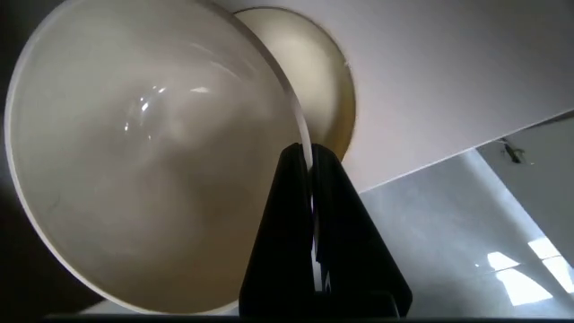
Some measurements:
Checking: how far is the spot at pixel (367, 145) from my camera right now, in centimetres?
19.7

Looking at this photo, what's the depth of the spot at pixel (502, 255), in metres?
0.518

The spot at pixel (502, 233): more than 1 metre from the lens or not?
no

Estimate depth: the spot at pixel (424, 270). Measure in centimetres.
55.8

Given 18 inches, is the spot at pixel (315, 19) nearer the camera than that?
yes

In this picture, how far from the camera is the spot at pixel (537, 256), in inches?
19.7

